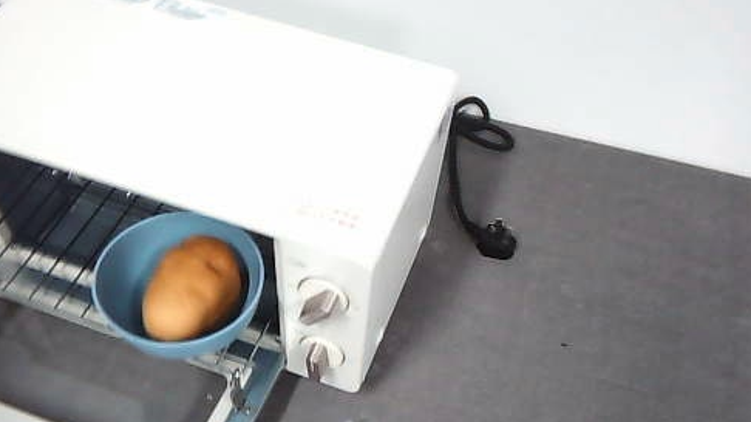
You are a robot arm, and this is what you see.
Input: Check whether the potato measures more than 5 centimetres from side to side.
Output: yes
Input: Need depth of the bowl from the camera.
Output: Maybe 51.2 centimetres.
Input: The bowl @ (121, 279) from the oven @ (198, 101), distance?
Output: They're about 14.1 centimetres apart.
